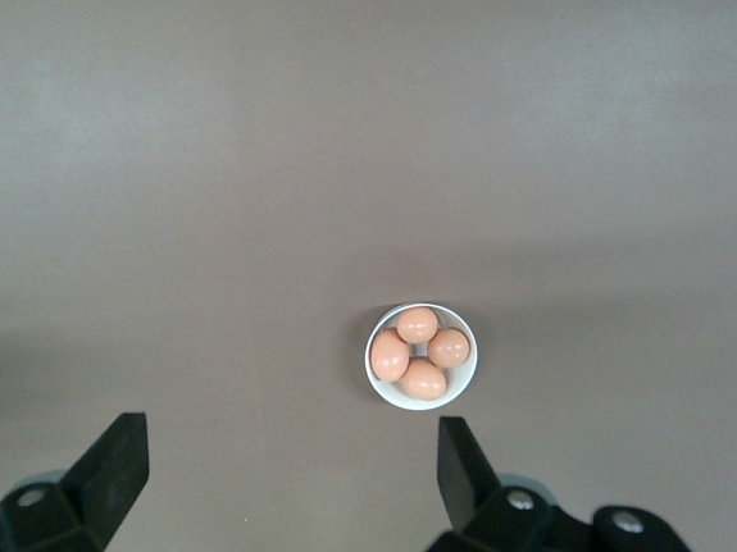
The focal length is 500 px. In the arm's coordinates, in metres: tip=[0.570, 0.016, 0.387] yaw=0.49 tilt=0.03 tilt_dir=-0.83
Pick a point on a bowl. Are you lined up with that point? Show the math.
Bowl: at (459, 375)
Going straight down, the gripper lands at: (314, 251)
Offset right in the image ≈ 0.153 m
Offset up in the image ≈ -0.130 m
Image right, in the arm's axes = (cos(yaw), sin(yaw)) = (cos(0.49), sin(0.49)) = (0.882, 0.471)
Image up, in the arm's axes = (-sin(yaw), cos(yaw)) = (-0.471, 0.882)
Move = offset right · image right + offset up · image up = 0.153 · (0.882, 0.471) + (-0.130) · (-0.471, 0.882) = (0.196, -0.043) m
Target = tip + move = (0.570, 0.016) + (0.196, -0.043) = (0.766, -0.027) m
Length of the move = √(0.196² + (-0.043)²) = 0.201 m
Lined up (within 0.02 m)? 0.201 ≥ 0.02, so no
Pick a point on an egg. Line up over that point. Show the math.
Egg: at (422, 382)
Going straight down, the gripper lands at: (314, 251)
Offset right in the image ≈ 0.110 m
Offset up in the image ≈ -0.130 m
Image right, in the arm's axes = (cos(yaw), sin(yaw)) = (cos(0.49), sin(0.49)) = (0.882, 0.471)
Image up, in the arm's axes = (-sin(yaw), cos(yaw)) = (-0.471, 0.882)
Move = offset right · image right + offset up · image up = 0.110 · (0.882, 0.471) + (-0.130) · (-0.471, 0.882) = (0.158, -0.063) m
Target = tip + move = (0.570, 0.016) + (0.158, -0.063) = (0.728, -0.047) m
Length of the move = √(0.158² + (-0.063)²) = 0.170 m
Lined up already (within 0.02 m)? 0.170 ≥ 0.02, so no
